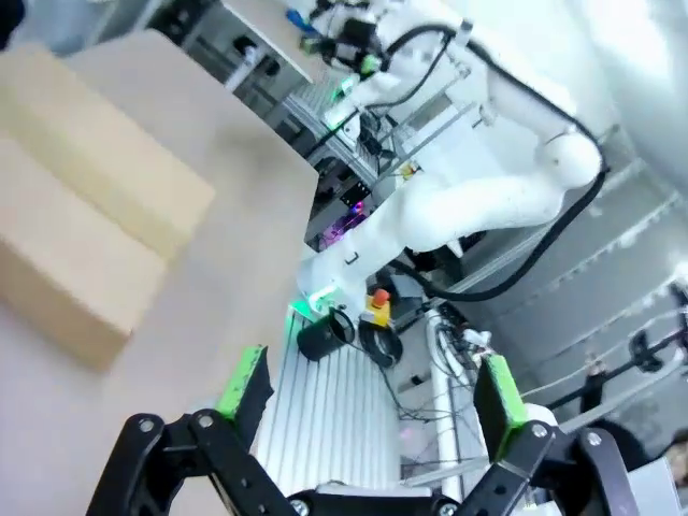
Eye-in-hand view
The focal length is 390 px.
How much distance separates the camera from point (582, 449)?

3.2 in.

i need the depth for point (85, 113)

14.3 in.

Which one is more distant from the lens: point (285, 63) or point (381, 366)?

Point (285, 63).

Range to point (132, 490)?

2.7 in.

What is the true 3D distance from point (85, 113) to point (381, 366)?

34.1 in.

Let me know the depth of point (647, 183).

96.8 in.

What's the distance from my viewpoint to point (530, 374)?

94.6 in.

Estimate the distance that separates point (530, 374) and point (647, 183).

73.4 in.

